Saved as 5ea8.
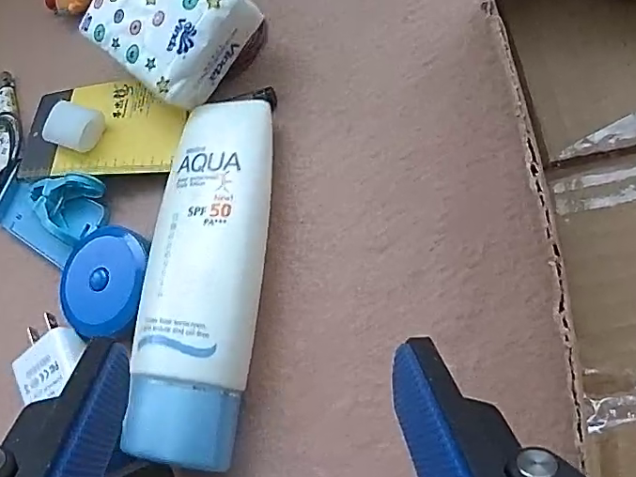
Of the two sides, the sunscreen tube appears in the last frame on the left.
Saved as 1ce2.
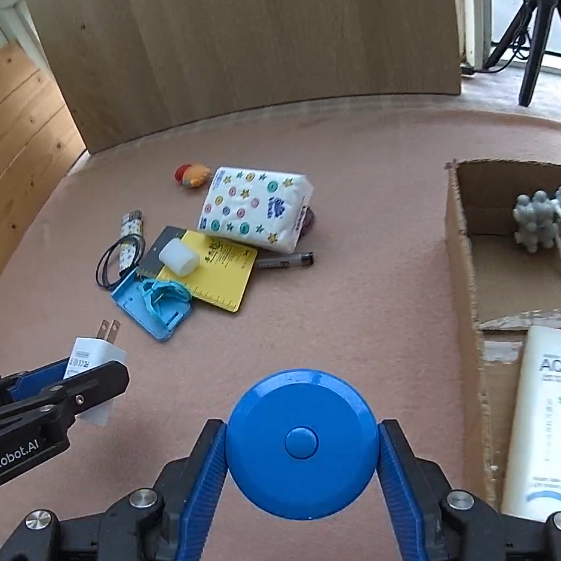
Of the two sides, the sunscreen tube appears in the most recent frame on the right.
